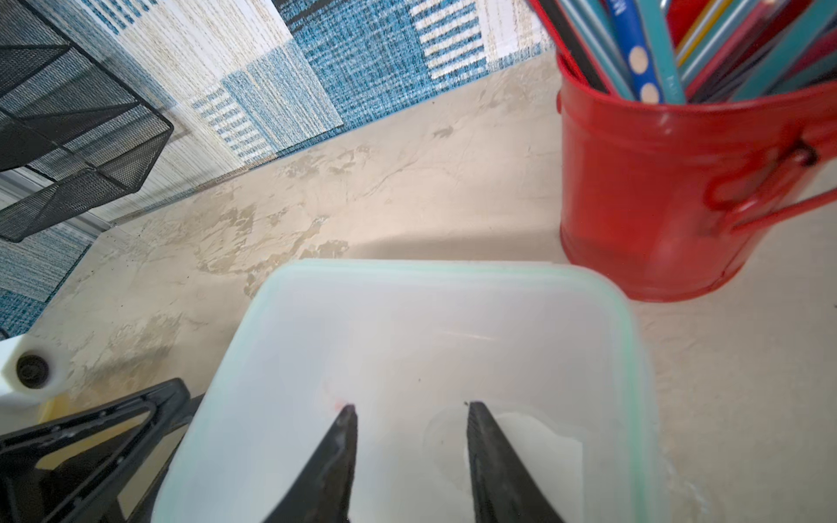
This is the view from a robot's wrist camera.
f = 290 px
> The red pencil cup at <656, 194>, left or right of the fingertips, and how much? In cm, please. Roughly is fine.
9 cm right
> After a 6 cm push forward along its pointing axis, is the end effector still shy of the red pencil cup at <656, 194>? True or false?
False
> how far is the red pencil cup at <656, 194> off the gripper line vertically in the hand cam
In cm, please. Roughly is fine.
6 cm up
